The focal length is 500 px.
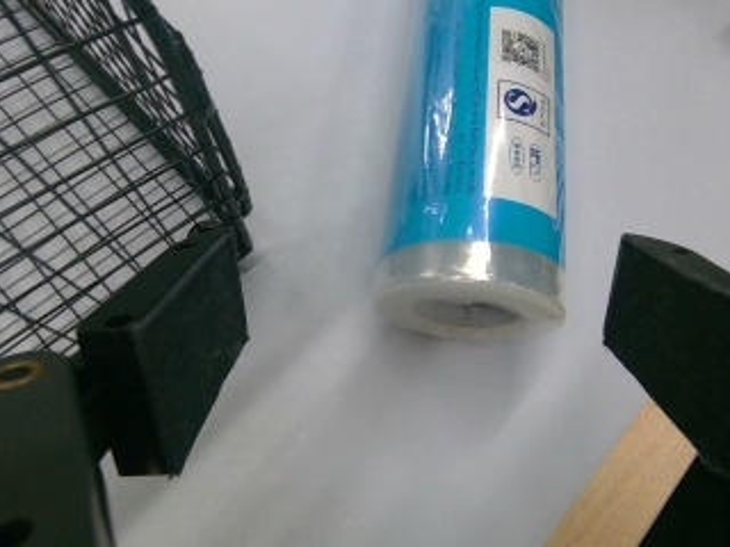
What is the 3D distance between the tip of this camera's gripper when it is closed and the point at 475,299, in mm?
31

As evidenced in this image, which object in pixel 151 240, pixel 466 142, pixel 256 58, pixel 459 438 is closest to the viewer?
pixel 466 142

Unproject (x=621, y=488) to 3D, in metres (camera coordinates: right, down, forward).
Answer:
(0.089, 0.075, 0.165)

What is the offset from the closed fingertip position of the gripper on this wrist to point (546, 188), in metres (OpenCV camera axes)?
(0.037, -0.027, 0.032)

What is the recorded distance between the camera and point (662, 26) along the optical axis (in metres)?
0.24

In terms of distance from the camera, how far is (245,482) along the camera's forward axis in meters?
0.17

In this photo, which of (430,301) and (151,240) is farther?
(151,240)

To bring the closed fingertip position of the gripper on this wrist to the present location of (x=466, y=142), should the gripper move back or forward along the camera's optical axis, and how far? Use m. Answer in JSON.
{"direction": "forward", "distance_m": 0.035}

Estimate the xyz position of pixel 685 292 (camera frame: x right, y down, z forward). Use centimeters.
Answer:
(5.4, 0.3, 8.0)

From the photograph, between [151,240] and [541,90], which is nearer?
[541,90]

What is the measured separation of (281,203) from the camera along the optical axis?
199 mm

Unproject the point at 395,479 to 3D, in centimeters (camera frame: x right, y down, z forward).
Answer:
(1.1, 6.9, 16.6)

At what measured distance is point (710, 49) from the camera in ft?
0.78

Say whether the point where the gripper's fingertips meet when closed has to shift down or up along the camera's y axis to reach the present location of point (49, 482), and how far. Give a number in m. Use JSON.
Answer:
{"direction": "down", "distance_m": 0.020}

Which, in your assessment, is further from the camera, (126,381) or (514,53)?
(514,53)

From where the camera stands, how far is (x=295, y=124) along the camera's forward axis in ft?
0.70

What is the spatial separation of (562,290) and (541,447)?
66mm

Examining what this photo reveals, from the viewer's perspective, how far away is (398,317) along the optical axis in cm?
16.5

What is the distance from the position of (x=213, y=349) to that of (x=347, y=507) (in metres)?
0.10

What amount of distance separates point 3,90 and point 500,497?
248 mm

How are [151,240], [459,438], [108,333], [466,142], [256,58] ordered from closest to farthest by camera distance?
[108,333] → [466,142] → [459,438] → [151,240] → [256,58]

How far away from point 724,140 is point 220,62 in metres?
0.23

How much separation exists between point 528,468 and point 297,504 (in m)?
0.08

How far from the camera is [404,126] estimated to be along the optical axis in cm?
16.5

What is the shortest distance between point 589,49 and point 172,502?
0.26 metres

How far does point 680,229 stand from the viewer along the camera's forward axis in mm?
202

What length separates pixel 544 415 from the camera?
0.570ft
